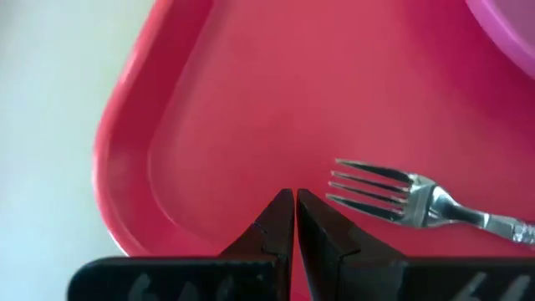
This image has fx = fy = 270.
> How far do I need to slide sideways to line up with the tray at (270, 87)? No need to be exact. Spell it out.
one centimetre to the left
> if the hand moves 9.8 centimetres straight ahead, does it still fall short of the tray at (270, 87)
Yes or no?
no
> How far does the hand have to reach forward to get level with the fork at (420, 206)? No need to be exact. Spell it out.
three centimetres
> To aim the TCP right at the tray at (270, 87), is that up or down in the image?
up
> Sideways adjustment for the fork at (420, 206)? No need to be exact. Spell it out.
seven centimetres to the right
